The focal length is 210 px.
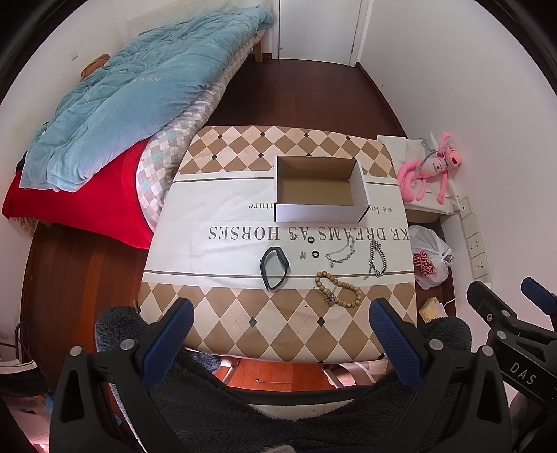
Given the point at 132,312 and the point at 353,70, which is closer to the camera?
the point at 132,312

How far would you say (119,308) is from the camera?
0.326 metres

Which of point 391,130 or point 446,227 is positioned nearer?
point 446,227

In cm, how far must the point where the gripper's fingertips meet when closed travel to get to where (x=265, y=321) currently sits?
25.9

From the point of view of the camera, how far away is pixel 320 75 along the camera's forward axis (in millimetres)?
1618

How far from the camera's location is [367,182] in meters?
0.490

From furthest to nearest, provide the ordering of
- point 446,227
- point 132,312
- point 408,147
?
point 408,147
point 446,227
point 132,312

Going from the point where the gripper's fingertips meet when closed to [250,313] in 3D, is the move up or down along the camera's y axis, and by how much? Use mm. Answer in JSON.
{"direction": "down", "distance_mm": 103}

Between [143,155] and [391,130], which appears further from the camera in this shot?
[391,130]

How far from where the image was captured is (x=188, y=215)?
0.443 meters

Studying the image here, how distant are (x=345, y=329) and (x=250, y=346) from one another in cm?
17.5

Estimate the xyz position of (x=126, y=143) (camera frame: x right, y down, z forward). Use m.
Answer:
(-0.421, -0.256, 0.430)

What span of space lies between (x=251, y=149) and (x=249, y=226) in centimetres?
22.9

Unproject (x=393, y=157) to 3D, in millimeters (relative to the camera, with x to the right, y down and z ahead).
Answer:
(543, -377, 869)

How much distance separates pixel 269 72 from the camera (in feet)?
5.270

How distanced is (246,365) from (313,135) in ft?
2.673

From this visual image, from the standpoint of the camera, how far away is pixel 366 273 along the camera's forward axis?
398 mm

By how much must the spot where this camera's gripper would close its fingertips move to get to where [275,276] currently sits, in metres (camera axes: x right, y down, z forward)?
(-0.008, 0.039, 0.265)

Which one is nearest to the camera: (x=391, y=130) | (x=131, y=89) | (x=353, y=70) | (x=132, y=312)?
(x=132, y=312)

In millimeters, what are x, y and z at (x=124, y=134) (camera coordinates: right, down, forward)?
(-418, -274, 413)

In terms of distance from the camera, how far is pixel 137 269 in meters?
0.850

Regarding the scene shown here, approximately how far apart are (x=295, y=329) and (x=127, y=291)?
882 millimetres

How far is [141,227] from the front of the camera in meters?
0.557

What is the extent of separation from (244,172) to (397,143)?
0.853 metres

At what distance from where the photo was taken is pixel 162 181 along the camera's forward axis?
49.5 centimetres

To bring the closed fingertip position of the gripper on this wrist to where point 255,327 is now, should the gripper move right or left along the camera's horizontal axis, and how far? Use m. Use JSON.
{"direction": "left", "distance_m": 0.044}

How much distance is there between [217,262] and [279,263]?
122 millimetres
